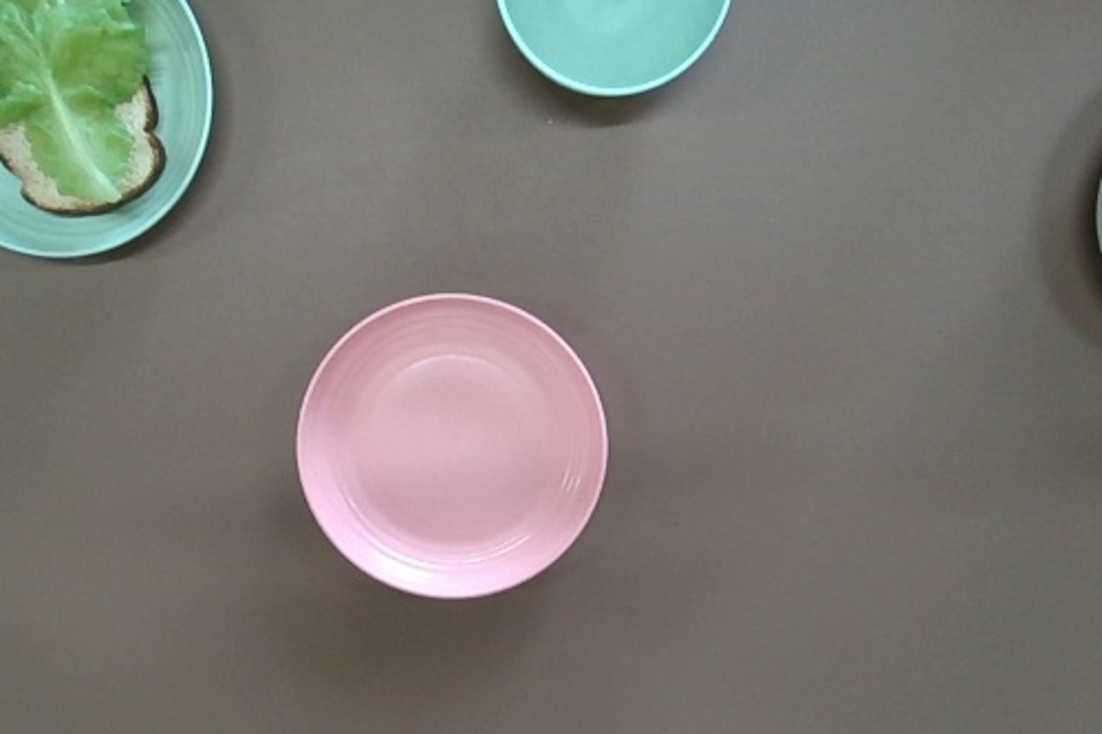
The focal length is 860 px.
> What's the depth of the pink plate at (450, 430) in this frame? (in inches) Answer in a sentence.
The estimated depth of the pink plate at (450, 430) from the camera is 22.3 inches.
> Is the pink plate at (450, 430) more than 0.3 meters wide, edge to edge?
no
